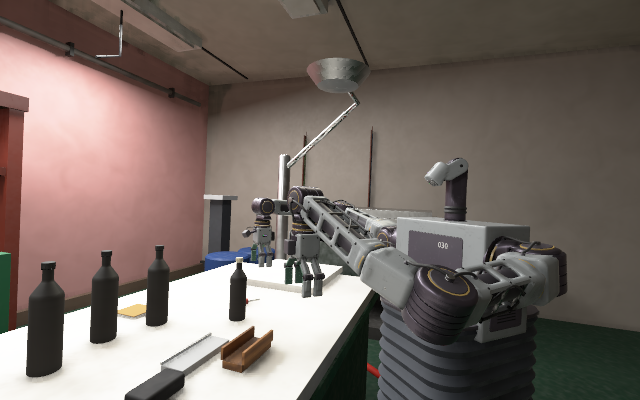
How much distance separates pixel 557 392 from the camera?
234.8 cm

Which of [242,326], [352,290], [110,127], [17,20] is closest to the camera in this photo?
[242,326]

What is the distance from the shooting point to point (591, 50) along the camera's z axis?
3.77 metres

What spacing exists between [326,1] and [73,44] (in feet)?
8.94

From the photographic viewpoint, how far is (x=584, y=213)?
3780 millimetres

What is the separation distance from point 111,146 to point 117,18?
4.827 feet

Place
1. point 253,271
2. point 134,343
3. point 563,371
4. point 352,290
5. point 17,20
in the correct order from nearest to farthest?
1. point 134,343
2. point 352,290
3. point 253,271
4. point 563,371
5. point 17,20

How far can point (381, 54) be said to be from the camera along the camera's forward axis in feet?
13.57

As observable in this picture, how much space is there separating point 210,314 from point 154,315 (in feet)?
0.75

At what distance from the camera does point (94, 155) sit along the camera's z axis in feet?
12.33

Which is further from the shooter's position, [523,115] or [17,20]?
[523,115]

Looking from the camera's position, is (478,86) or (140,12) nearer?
(140,12)

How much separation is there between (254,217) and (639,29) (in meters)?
5.32

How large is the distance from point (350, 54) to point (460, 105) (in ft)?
5.35

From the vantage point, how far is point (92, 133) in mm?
3725

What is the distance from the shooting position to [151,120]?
449.6 cm

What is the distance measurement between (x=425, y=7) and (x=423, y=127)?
162.1 cm

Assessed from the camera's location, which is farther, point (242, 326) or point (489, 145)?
point (489, 145)

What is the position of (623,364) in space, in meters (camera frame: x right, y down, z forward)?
(2.721, 1.475, 2.819)

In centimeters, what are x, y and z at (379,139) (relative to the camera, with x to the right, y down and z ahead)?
(87.0, -88.5, 459.9)

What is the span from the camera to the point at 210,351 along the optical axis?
1.00 meters

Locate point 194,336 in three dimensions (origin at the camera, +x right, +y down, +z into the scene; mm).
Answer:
(-459, 499, 1149)

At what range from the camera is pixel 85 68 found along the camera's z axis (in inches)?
142.53
